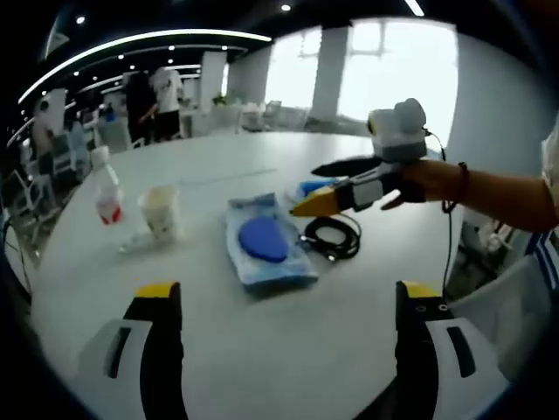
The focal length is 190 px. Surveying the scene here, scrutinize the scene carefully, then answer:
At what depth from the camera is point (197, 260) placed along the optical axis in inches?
9.75

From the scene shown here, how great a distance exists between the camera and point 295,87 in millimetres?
3213

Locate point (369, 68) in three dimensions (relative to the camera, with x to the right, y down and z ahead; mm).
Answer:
(1153, -1912, 1889)

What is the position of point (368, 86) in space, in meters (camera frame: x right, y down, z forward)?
(1.131, -1.652, 2.011)

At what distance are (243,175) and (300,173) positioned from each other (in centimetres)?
18.1

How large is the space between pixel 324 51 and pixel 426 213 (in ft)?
10.663

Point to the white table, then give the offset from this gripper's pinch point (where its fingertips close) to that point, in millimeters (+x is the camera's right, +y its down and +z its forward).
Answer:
[262, 350], offset (-24, 106, 30)

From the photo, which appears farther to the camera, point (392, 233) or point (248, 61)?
point (248, 61)

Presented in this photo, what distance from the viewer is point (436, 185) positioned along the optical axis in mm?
174

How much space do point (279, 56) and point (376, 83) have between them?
2650mm

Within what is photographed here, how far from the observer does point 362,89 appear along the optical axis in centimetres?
210.2

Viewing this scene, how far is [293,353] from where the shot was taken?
0.505ft

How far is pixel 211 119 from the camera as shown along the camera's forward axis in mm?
1873

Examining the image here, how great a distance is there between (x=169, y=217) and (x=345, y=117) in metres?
2.817

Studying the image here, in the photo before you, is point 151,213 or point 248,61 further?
point 248,61

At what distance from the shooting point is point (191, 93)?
420.4 cm

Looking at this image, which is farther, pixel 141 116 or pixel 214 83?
pixel 214 83

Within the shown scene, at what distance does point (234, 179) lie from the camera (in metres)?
0.494
